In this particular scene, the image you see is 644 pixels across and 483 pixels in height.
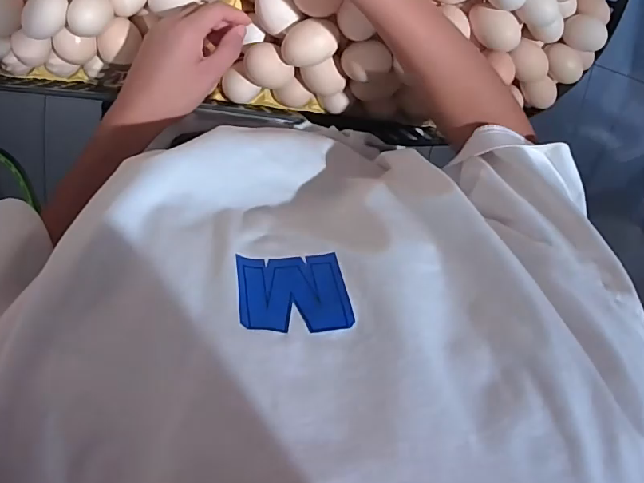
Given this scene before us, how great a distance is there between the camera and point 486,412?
7.75 inches

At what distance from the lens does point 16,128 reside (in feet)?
4.022

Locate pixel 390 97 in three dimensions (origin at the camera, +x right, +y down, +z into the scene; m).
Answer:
(0.072, -0.147, 0.487)

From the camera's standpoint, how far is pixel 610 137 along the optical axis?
1753mm

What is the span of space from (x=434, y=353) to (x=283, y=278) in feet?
0.266

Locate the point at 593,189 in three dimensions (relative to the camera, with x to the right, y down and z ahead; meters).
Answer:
(1.217, -0.191, 1.941)

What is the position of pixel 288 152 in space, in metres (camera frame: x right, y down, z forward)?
(-0.023, -0.061, 0.332)

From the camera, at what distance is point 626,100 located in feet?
5.480

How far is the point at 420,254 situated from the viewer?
257 mm

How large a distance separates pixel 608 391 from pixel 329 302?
0.470ft

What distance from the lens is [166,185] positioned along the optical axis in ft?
0.851

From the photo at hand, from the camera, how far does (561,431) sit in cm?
18.9

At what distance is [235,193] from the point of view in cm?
29.0

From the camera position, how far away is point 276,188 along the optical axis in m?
0.313
